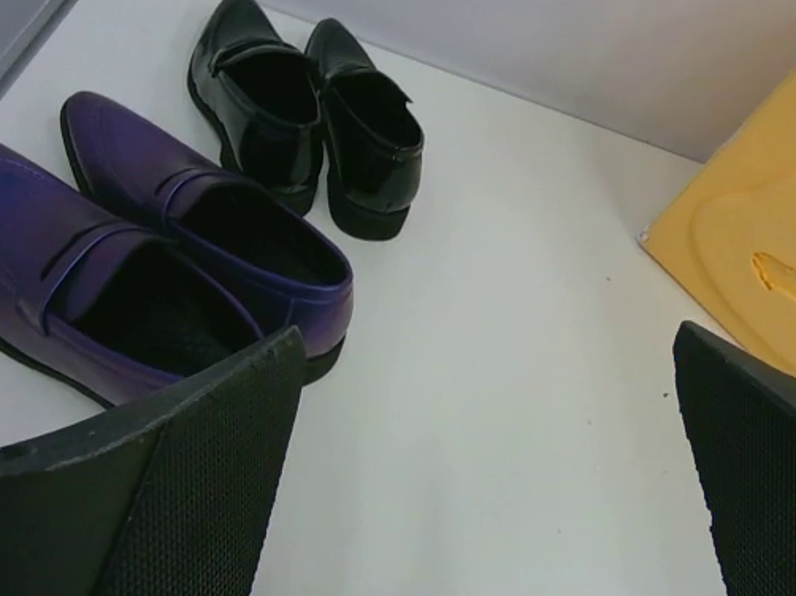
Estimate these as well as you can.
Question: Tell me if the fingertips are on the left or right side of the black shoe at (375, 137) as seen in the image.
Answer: Right.

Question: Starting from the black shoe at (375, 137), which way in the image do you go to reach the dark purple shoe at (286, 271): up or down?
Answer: Down.

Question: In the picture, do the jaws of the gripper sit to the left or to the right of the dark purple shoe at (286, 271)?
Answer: Right.

